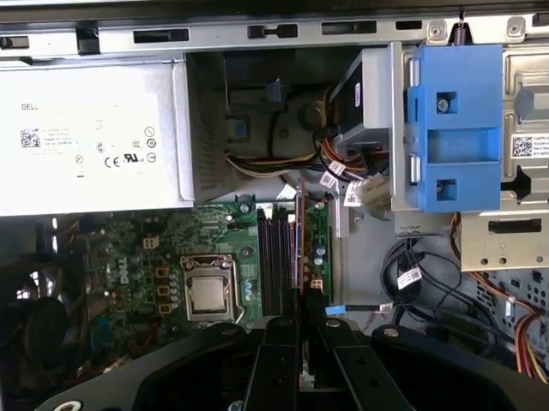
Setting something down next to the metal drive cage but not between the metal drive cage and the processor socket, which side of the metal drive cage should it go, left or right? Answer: right
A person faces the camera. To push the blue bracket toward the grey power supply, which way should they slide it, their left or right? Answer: right
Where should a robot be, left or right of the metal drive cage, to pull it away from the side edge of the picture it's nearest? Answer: left
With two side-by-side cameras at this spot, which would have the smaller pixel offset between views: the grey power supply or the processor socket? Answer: the processor socket
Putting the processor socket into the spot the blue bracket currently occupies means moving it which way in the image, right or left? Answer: right
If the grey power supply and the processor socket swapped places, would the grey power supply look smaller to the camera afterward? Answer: yes
